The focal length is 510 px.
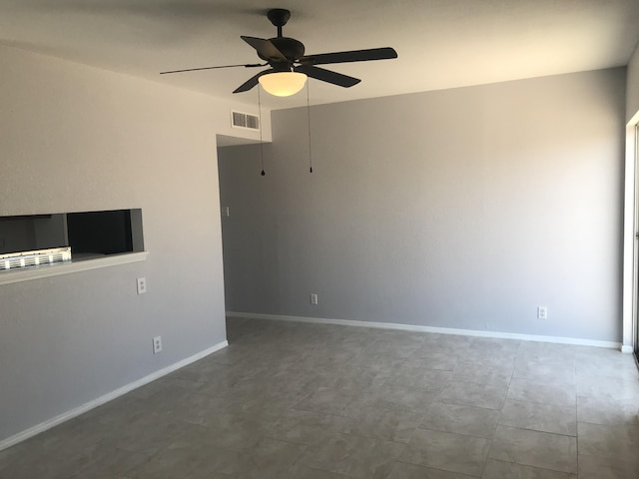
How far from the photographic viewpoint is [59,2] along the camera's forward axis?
2.41 meters

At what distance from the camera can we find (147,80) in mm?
4016

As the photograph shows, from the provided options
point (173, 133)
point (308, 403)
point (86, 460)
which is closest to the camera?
point (86, 460)

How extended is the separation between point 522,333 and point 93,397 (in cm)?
375

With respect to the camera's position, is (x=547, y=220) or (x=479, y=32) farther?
(x=547, y=220)

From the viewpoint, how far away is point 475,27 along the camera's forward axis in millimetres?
3010

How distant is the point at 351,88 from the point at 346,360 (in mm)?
2462

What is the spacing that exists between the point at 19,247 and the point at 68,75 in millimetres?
1227

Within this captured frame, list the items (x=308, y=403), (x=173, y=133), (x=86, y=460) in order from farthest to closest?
1. (x=173, y=133)
2. (x=308, y=403)
3. (x=86, y=460)

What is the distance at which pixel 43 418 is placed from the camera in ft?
10.7

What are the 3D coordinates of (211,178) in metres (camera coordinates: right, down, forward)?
(-1.01, -0.57, 4.73)

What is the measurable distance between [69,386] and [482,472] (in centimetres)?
266

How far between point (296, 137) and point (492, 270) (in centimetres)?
252

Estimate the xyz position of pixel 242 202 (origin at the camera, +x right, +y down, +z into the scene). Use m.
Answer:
(-0.92, -0.44, 6.04)

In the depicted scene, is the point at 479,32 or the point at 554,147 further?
the point at 554,147

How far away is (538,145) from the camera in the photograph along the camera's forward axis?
15.1 feet

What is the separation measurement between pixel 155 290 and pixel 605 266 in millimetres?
3862

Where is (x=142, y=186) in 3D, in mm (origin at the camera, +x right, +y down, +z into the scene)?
(-1391, -419, 3994)

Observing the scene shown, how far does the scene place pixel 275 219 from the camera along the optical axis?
5875 mm

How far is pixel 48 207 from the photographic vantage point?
3.29m

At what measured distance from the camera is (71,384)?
3.44 m

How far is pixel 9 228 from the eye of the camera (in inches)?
135
